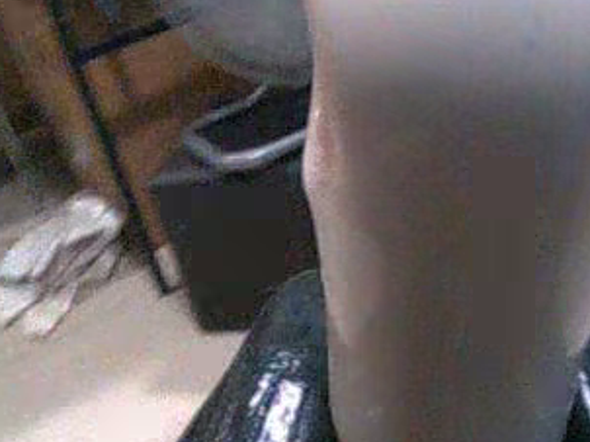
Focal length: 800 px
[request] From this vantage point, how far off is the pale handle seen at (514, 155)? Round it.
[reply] Depth: 5 centimetres.
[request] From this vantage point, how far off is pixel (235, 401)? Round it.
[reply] Depth: 7 centimetres.
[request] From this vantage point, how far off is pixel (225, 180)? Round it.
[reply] Depth: 108 centimetres.
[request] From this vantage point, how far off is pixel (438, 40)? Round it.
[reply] Depth: 5 centimetres.
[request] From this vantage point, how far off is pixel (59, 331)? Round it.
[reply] Depth: 132 centimetres.
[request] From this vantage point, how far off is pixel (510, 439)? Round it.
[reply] Depth: 6 centimetres.
